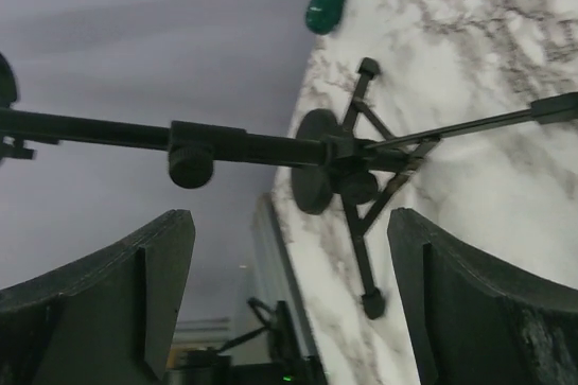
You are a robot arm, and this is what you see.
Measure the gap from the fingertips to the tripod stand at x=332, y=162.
0.093 meters
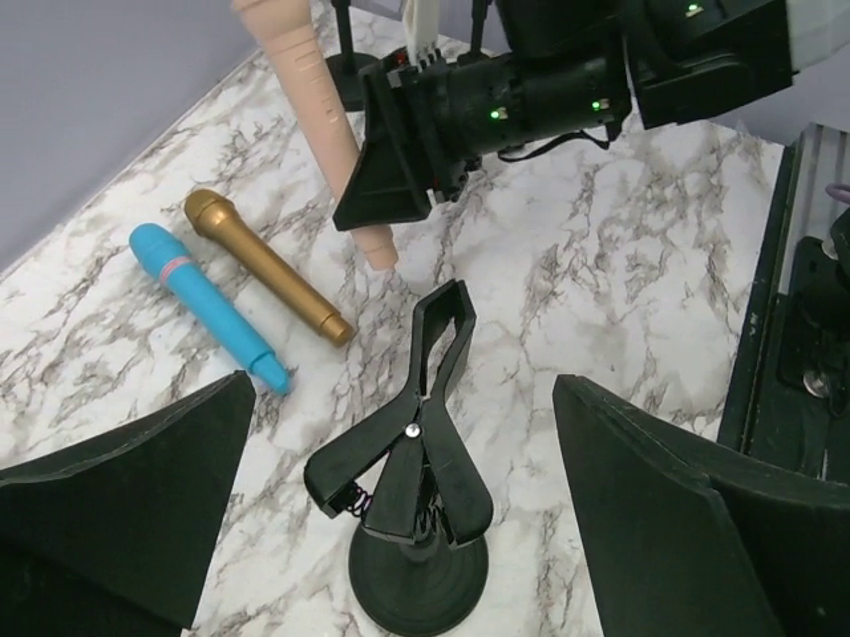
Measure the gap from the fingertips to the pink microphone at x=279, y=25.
0.277 meters
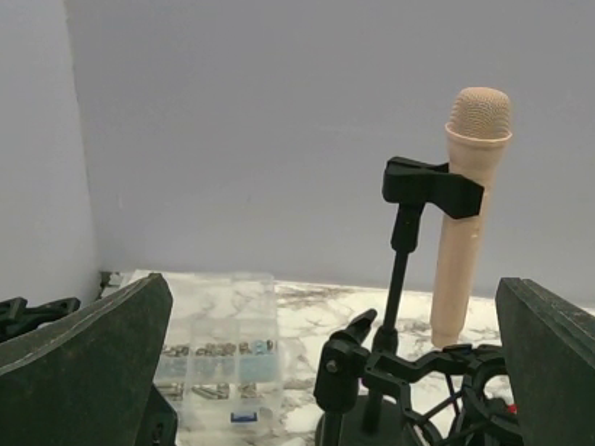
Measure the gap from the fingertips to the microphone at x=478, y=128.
0.293 meters
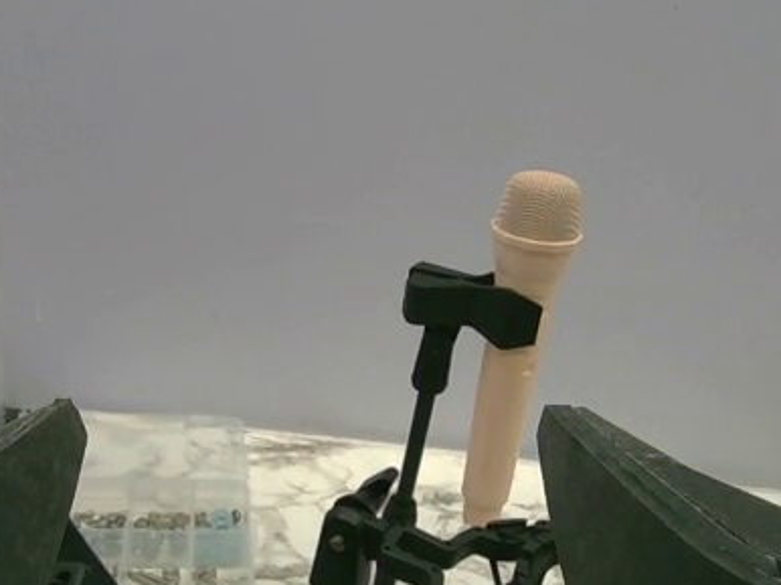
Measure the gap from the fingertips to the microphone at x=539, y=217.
0.303 meters
